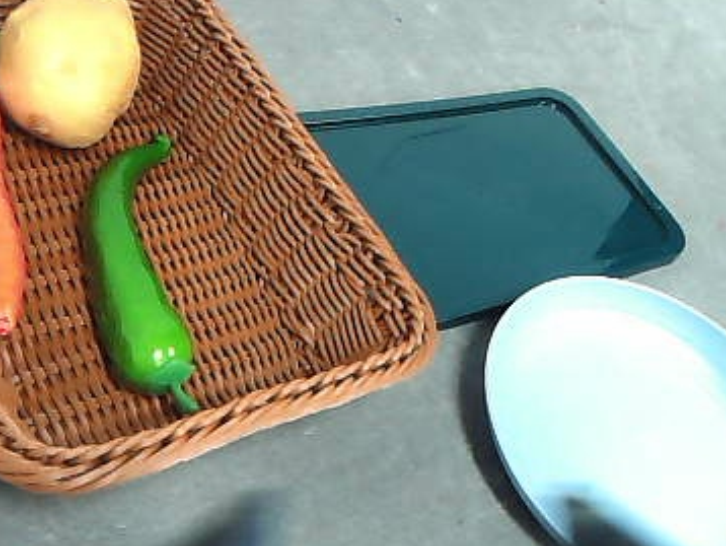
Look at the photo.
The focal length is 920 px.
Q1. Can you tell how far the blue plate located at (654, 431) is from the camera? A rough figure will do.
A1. about 49 centimeters

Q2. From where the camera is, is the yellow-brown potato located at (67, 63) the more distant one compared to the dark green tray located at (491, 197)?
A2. no

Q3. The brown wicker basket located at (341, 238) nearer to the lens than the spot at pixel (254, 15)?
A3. yes

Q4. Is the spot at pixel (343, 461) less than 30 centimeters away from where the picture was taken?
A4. no

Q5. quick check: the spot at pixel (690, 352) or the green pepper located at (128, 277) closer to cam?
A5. the green pepper located at (128, 277)

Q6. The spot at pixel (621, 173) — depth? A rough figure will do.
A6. about 64 centimeters

